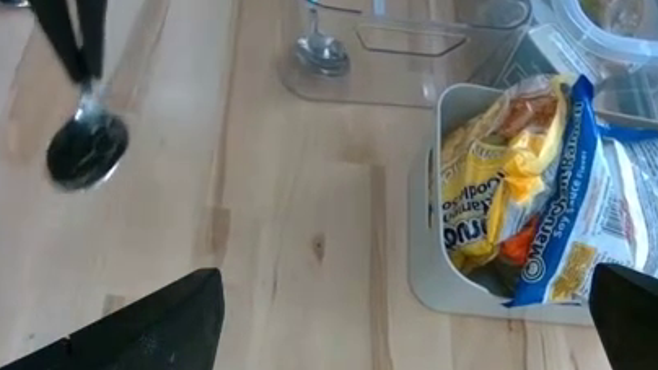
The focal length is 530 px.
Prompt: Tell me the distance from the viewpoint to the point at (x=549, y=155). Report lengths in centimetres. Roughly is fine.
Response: It's 29cm away.

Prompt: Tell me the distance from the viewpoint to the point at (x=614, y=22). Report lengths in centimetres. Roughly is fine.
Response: It's 39cm away.

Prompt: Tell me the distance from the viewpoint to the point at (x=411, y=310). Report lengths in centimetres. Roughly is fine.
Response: It's 35cm away.

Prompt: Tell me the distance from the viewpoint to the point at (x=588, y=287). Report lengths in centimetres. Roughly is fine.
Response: It's 29cm away.

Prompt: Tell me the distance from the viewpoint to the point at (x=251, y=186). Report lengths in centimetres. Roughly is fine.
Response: It's 37cm away.

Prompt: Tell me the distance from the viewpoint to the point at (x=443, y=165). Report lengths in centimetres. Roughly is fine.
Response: It's 33cm away.

